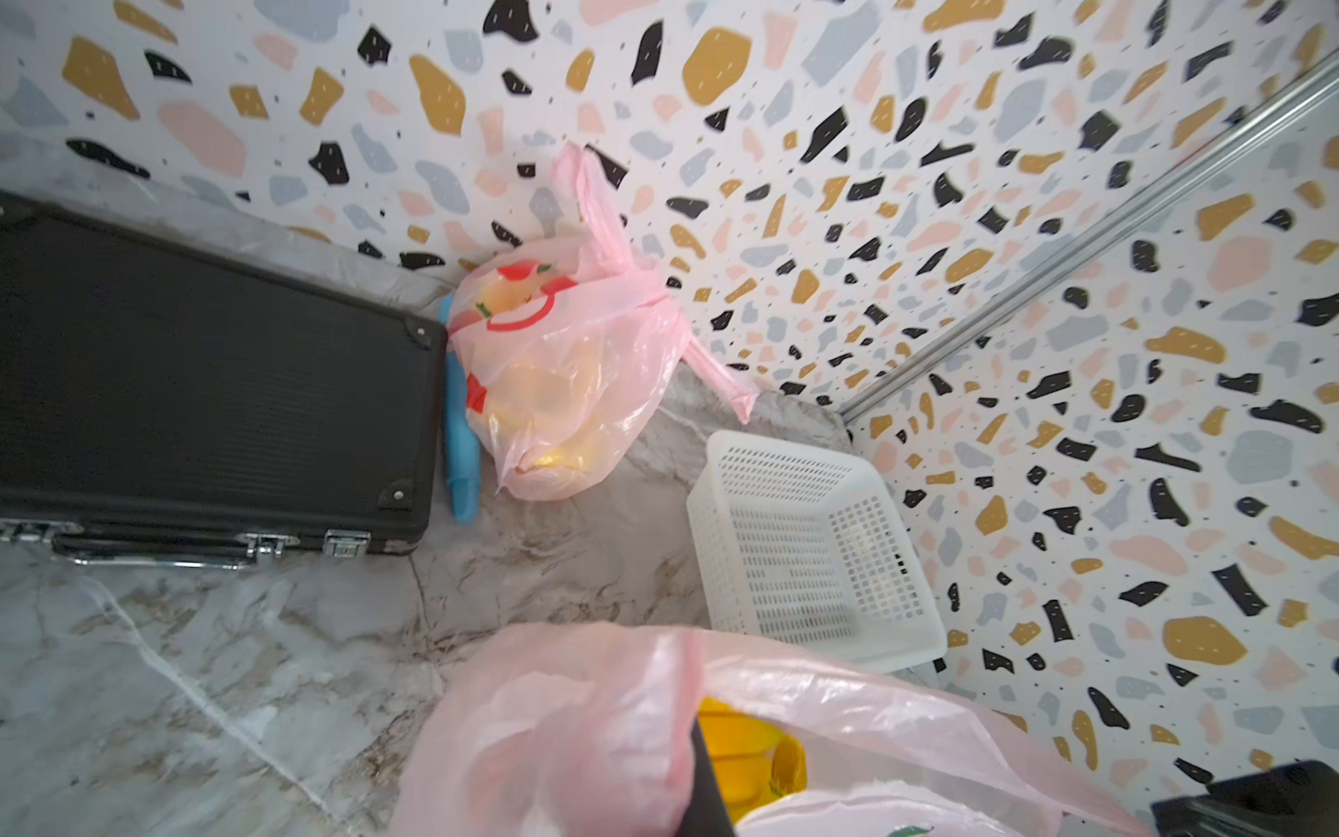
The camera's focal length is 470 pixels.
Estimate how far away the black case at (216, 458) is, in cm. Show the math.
True span: about 21.8 cm
Endpoints: (213, 567), (223, 259)
Span in pixels = sqrt((223 - 213)^2 + (567 - 259)^2) = 308 px
Distance from the camera = focal length * true span / span in pixels = 470 * 21.8 / 308 = 33.3 cm
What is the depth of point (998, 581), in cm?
74.2
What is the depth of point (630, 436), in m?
0.453
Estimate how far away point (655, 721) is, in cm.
7.6
